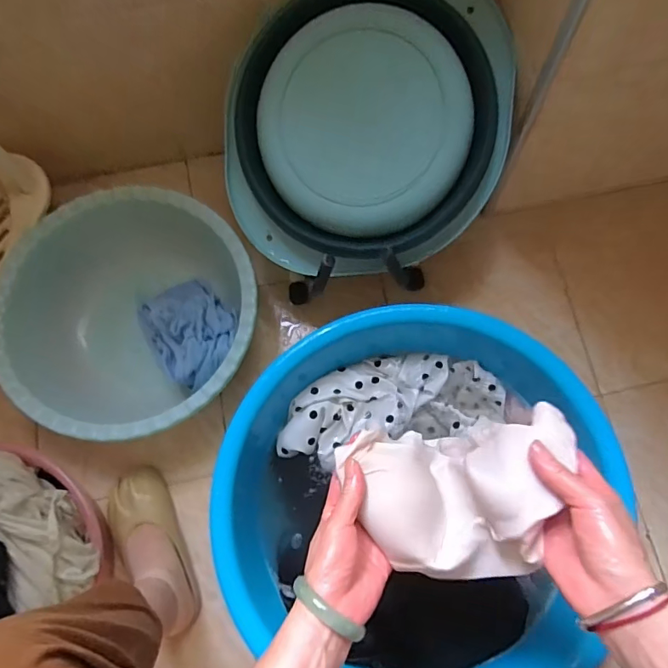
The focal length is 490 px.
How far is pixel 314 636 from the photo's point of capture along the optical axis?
346 mm

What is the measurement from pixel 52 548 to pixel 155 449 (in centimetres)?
23.8

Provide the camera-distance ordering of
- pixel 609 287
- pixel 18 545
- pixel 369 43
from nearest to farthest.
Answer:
1. pixel 18 545
2. pixel 369 43
3. pixel 609 287

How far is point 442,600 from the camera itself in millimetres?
587

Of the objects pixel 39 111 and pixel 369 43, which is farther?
pixel 39 111

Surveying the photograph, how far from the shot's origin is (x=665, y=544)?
0.679 metres

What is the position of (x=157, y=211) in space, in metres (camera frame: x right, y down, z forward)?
(-0.285, -0.197, 0.806)

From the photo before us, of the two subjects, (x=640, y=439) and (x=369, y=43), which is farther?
(x=640, y=439)

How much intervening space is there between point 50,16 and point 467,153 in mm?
573

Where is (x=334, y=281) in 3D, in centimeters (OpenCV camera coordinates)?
(0.2, -8.7, 83.2)

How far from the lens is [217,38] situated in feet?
2.468

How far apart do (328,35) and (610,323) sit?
0.588 m

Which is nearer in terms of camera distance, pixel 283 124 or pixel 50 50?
pixel 283 124

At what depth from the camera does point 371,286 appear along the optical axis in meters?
0.827

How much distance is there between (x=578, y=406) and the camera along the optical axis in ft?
1.903

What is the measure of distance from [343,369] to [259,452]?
16.5 centimetres

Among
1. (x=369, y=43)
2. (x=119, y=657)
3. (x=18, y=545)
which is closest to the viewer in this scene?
(x=119, y=657)

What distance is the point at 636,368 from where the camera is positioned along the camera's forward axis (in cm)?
74.8

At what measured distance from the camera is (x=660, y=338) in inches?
29.14

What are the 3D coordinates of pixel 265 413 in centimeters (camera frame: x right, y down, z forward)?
(-9.1, 10.7, 64.5)

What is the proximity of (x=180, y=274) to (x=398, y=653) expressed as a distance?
660 mm

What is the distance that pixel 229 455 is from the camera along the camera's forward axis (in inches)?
23.29

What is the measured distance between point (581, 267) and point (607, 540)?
0.572 meters
